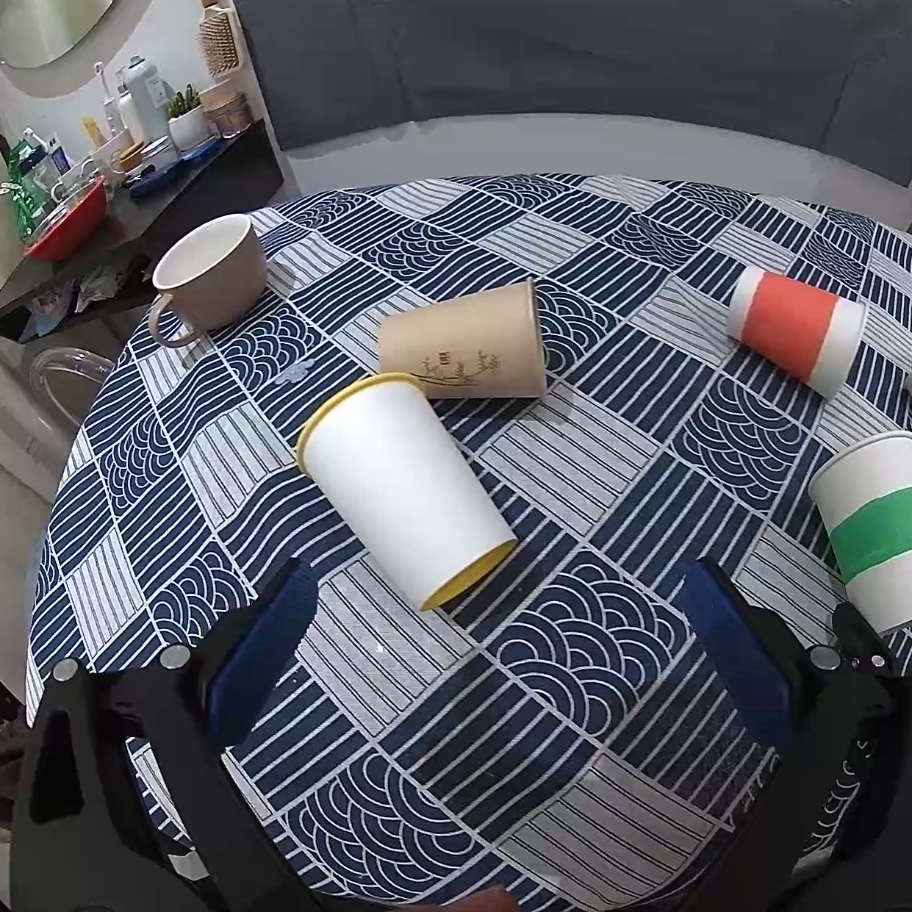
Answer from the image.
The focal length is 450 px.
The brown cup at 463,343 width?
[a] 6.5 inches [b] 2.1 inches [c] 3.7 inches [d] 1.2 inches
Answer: [b]
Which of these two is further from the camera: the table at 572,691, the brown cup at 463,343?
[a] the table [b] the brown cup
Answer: [b]
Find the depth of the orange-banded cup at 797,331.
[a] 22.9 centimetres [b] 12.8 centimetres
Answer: [a]
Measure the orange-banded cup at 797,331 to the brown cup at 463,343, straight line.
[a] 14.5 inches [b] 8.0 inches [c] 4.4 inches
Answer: [b]
